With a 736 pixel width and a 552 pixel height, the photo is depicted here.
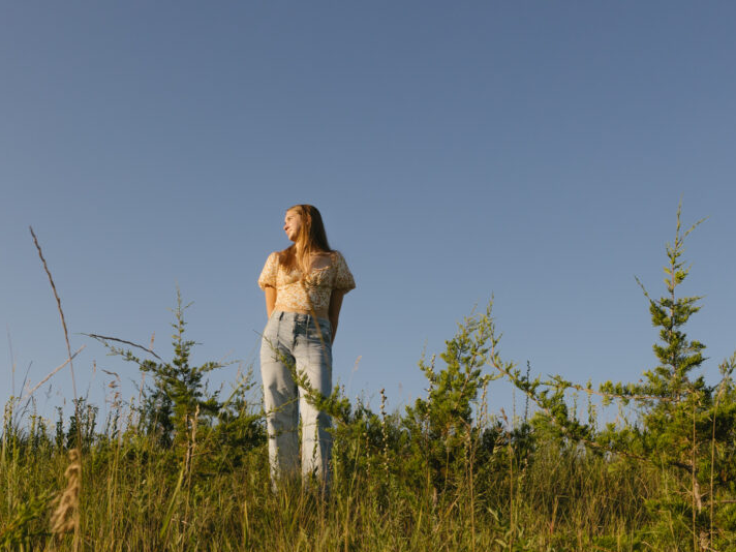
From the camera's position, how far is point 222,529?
3.23 m

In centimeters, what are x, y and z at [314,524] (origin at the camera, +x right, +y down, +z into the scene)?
(-31, 141, 365)

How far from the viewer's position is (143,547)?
295 cm

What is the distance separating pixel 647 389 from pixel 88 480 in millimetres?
3053

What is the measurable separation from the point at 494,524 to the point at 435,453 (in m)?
0.79

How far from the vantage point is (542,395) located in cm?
392

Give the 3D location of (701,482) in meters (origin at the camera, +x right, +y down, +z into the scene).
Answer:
(1.80, 1.13, 3.72)

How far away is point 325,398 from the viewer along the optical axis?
424 centimetres

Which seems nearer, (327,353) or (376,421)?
(376,421)

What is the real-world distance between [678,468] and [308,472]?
2.37m

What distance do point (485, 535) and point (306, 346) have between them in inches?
103

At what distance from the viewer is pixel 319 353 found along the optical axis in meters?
5.43

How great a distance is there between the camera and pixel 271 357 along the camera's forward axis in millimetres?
5480

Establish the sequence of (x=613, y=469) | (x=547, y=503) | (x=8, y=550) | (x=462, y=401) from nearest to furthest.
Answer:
(x=8, y=550) < (x=613, y=469) < (x=462, y=401) < (x=547, y=503)

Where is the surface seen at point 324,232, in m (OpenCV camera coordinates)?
(-0.43, -0.41, 6.22)

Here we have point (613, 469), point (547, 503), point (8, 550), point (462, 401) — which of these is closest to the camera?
point (8, 550)

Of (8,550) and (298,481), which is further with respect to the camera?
(298,481)

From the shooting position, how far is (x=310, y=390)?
4178 millimetres

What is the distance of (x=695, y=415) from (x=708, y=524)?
1.74ft

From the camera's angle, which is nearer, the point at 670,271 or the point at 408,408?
the point at 670,271

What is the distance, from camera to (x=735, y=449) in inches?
144

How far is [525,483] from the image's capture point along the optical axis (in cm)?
529

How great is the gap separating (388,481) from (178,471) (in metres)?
1.48
